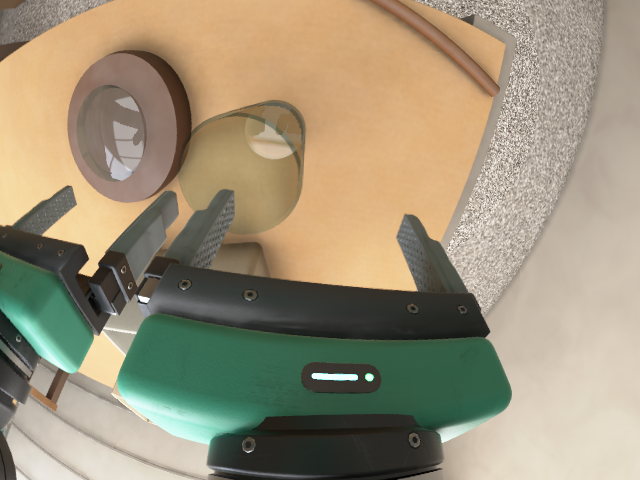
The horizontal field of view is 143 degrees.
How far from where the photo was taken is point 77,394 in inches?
40.47

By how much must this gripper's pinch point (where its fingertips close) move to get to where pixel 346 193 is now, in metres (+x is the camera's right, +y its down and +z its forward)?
(0.032, -0.040, 0.142)

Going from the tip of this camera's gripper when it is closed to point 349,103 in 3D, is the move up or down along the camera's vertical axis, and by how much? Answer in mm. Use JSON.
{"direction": "up", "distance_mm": 128}

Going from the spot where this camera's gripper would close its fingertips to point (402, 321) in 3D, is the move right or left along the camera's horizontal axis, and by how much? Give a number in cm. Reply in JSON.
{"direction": "right", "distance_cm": 2.5}

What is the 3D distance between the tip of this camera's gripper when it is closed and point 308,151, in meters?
0.14

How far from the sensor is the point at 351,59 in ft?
0.71

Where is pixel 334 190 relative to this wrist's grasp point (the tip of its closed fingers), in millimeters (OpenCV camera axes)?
(18, -43, 140)

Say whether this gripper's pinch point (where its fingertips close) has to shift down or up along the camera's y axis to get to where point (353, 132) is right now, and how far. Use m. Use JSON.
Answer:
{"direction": "up", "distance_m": 0.102}

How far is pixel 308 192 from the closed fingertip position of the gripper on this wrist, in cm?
14.7

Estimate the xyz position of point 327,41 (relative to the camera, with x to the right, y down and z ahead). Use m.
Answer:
(0.008, -0.201, 0.205)

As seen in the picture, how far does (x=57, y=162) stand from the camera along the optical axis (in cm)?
24.8

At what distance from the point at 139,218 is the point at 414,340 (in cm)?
15.3

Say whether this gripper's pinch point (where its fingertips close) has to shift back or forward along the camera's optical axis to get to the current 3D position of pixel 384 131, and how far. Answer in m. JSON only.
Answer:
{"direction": "forward", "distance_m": 0.098}

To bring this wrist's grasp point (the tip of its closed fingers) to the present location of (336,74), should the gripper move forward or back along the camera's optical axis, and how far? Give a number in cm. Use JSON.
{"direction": "forward", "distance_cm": 6.2}

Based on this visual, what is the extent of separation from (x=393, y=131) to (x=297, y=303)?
25.2 cm

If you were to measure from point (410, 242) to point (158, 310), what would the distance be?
0.14 metres

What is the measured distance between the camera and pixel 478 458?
1.17 m

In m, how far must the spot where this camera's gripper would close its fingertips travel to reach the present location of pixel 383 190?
0.17

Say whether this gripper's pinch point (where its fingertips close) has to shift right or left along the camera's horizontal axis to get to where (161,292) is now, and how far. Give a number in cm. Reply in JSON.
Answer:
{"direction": "left", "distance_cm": 4.7}

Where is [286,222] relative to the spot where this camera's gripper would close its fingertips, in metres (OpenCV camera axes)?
(-0.043, -0.006, 0.164)
